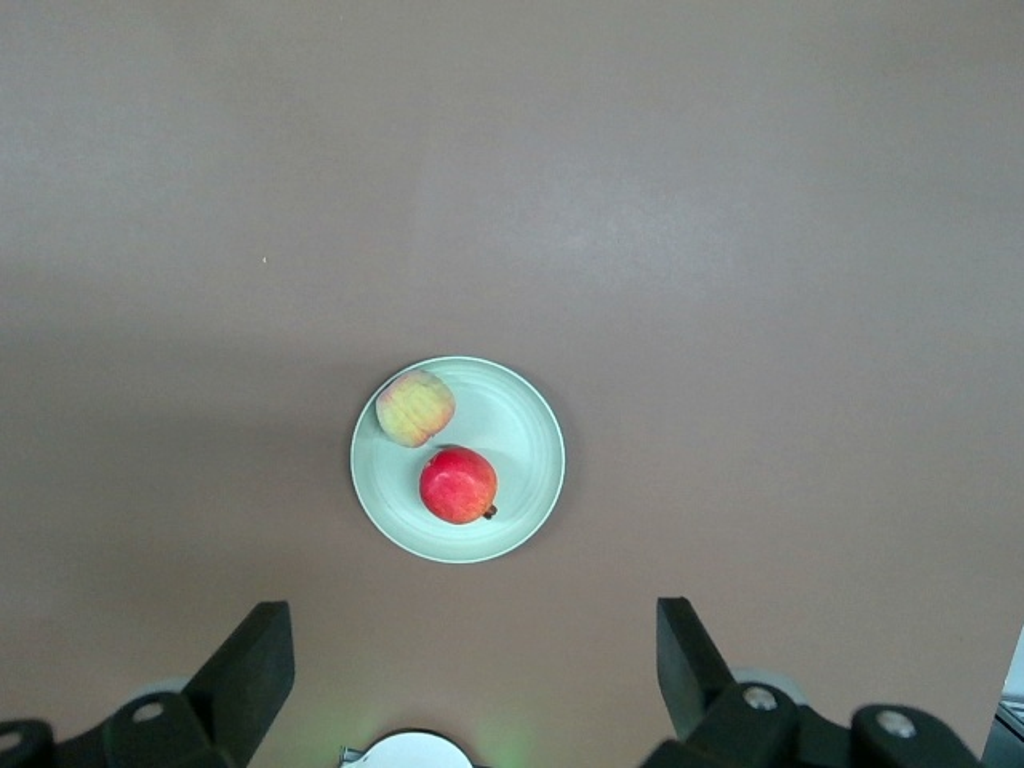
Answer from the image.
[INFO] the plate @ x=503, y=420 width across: 9 inches
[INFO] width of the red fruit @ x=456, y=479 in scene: 3 inches
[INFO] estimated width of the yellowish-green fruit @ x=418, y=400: 3 inches
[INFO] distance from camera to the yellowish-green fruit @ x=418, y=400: 24 inches
